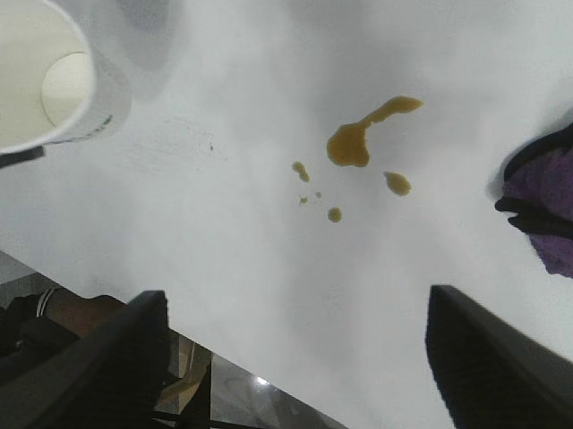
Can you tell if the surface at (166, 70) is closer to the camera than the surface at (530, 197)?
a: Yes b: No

b

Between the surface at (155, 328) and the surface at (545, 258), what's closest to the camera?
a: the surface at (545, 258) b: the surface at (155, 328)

b

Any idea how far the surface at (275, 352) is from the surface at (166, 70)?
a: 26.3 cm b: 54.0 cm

a

